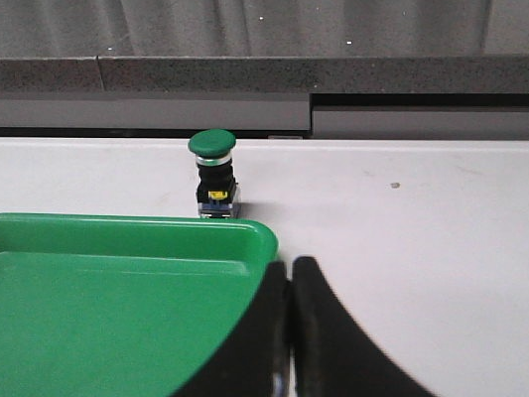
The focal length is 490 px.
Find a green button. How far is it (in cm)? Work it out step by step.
Pixel: (208, 144)
Opposite edges: (189, 143), (235, 143)
Span in the image = 235 - 189 = 46 px
Physical span ~ 3.7 cm
Depth = focal length * physical span / span in the image = 490 * 3.7 / 46 = 39.4 cm
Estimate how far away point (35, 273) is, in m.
0.38
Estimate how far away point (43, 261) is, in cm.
39.0
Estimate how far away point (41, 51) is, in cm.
55.1
